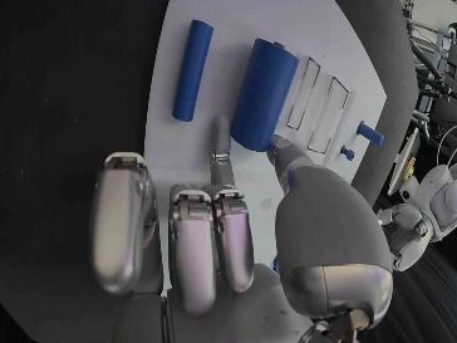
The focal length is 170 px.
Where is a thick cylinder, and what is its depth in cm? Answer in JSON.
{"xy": [261, 92], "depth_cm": 10.7}
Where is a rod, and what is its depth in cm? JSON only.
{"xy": [192, 69], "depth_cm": 9.0}
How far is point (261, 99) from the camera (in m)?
0.11
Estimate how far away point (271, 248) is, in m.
0.26
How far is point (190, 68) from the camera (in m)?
0.09
